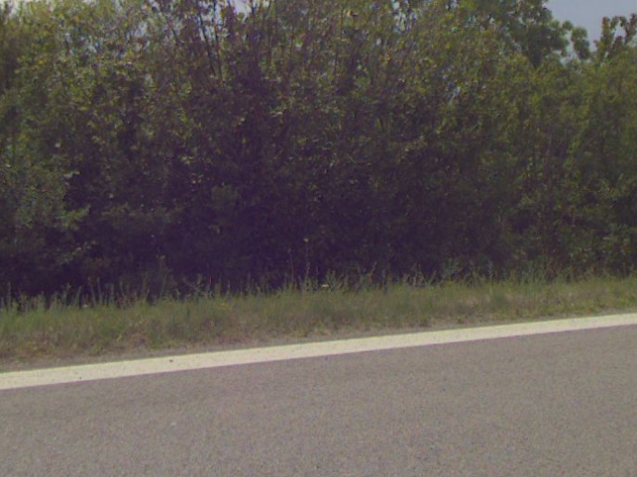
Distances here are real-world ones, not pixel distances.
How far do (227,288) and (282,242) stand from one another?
368 centimetres

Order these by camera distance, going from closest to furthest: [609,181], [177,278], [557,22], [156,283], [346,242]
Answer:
[156,283]
[177,278]
[346,242]
[609,181]
[557,22]

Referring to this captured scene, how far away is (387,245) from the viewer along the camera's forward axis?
1380cm

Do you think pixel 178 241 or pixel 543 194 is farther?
pixel 543 194

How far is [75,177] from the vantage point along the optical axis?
12.3 metres

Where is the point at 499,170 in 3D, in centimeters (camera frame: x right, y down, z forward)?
(267, -98, 1467)

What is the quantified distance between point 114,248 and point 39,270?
36.8 inches

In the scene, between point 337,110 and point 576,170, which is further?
point 576,170

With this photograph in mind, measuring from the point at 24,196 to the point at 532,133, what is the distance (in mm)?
9290

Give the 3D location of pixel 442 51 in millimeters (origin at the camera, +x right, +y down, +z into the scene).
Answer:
(1856, -2712, 14728)

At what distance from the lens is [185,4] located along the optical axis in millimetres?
12713

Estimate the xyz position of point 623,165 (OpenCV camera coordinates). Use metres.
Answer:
(4.96, -1.17, 16.37)

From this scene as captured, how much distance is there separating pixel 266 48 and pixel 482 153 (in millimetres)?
3542

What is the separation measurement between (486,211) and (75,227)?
6.14m

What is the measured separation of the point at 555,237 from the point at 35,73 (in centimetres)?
854

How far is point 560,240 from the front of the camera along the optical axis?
16662mm

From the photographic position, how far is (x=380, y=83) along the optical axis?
13.3 meters

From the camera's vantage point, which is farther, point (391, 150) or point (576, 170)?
point (576, 170)

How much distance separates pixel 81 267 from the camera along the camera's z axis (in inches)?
456

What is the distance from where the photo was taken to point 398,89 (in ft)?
44.2

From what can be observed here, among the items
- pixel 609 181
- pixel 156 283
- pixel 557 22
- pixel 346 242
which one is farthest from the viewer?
pixel 557 22

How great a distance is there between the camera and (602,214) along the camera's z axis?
1641 centimetres

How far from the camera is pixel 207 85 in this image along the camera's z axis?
500 inches
